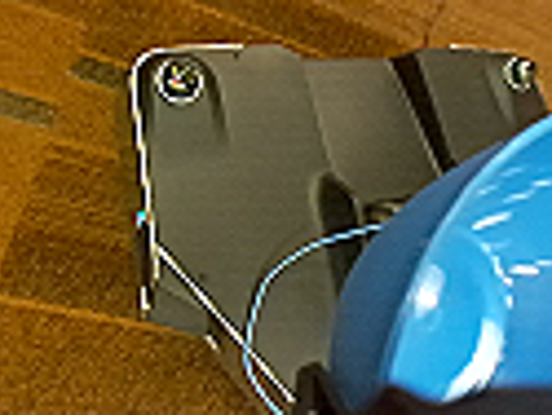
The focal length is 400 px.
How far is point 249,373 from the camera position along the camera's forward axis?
0.385 meters

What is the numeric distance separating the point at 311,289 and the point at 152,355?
389 millimetres

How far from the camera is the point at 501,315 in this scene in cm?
19.0

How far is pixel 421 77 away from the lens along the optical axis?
600mm

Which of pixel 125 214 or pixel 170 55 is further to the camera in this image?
pixel 125 214

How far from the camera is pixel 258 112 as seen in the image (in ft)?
1.571

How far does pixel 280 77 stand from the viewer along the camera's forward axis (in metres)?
0.503

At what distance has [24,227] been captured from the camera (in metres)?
0.641

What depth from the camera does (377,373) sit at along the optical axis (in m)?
0.168

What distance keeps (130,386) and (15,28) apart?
65.1 centimetres

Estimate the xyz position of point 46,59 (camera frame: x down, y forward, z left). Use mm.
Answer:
(-263, 694, 407)

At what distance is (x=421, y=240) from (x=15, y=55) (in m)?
0.776

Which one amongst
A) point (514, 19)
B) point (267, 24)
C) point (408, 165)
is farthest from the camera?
point (514, 19)

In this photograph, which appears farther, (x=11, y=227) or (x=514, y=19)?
(x=514, y=19)

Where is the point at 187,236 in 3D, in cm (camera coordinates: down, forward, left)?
(3.0, 40.9, 9.1)

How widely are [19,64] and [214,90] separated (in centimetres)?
44.5

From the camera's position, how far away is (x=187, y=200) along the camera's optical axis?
16.67 inches

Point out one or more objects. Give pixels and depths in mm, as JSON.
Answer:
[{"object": "blue bowl", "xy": [487, 289], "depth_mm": 189}]
